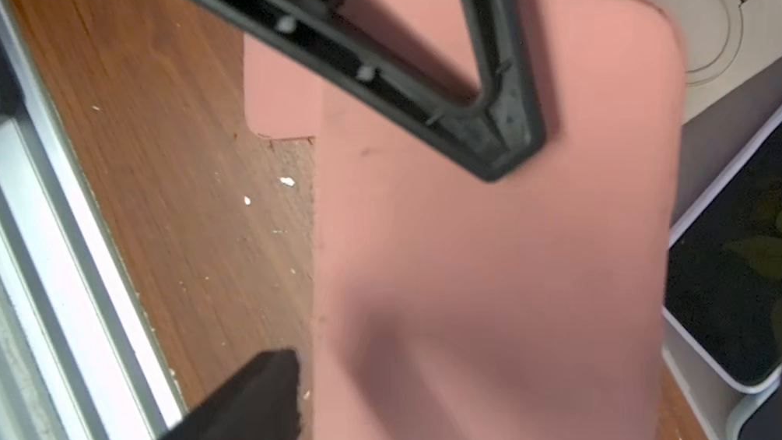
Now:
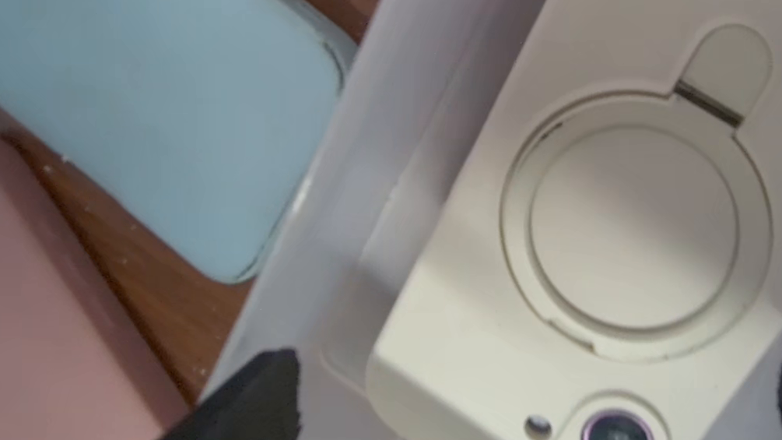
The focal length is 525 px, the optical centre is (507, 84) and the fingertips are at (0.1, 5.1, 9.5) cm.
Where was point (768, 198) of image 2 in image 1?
[742, 33]
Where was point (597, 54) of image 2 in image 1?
out of view
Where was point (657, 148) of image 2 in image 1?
out of view
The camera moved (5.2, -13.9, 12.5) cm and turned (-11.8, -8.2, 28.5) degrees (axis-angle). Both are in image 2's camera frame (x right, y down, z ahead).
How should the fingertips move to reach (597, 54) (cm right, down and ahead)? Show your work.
In image 1: out of view, so can't triangulate
Depth by eye ≈ 11.4 cm
Right of the camera = (x − centre x) × depth ÷ focal length = (597 − 507) × 11.4 ÷ 525 = 2.0 cm
Down from the camera = (y − centre y) × depth ÷ focal length = (54 − 84) × 11.4 ÷ 525 = -0.7 cm
From the fingertips = (right, down, depth) − fingertips = (2.0, -0.7, 11.4) − (0.1, 5.1, 9.5) = (1.9, -5.8, 1.9) cm
Would closing now pinch that exact spot? no
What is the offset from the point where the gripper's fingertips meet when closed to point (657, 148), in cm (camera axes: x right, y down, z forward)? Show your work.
In image 1: out of view, so can't triangulate
Depth by eye ≈ 11.4 cm
Right of the camera = (x − centre x) × depth ÷ focal length = (657 − 507) × 11.4 ÷ 525 = 3.3 cm
Down from the camera = (y − centre y) × depth ÷ focal length = (148 − 84) × 11.4 ÷ 525 = 1.4 cm
From the fingertips = (right, down, depth) − fingertips = (3.3, 1.4, 11.4) − (0.1, 5.1, 9.5) = (3.2, -3.7, 1.9) cm
Would closing now pinch that exact spot? no
